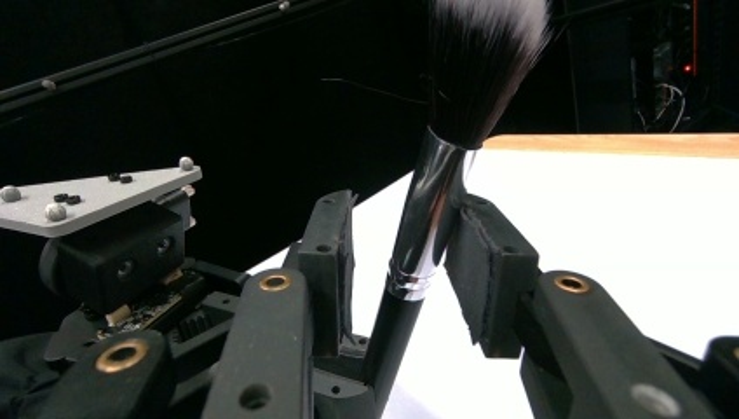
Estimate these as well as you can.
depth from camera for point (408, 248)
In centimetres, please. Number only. 9.4
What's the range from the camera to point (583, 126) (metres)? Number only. 1.392
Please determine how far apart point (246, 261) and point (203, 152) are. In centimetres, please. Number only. 33.3
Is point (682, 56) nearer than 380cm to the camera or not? yes
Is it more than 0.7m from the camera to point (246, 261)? yes
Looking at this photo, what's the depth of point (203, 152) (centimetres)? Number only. 101.6
